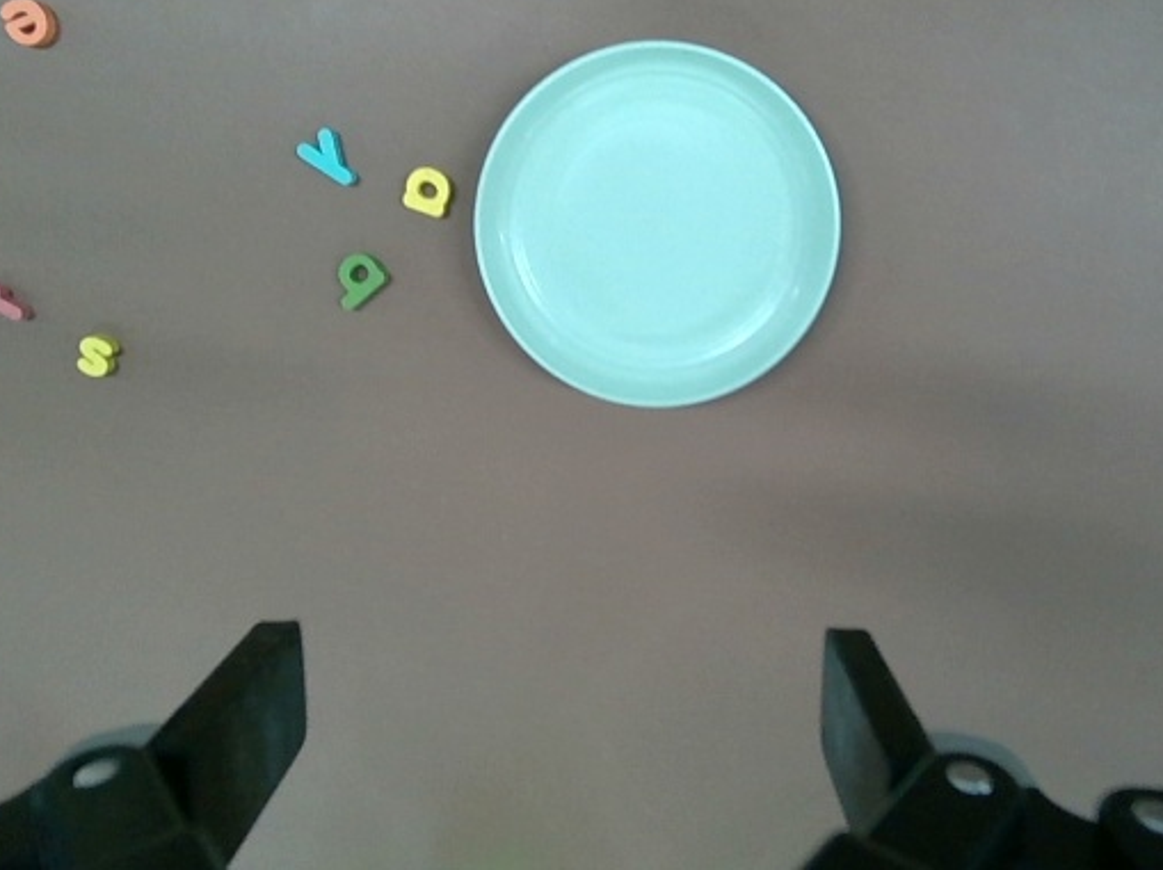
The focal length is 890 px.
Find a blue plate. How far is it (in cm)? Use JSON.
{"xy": [661, 213], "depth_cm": 49.9}
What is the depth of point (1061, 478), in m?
0.52
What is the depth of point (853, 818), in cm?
12.7
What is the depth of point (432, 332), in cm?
52.6
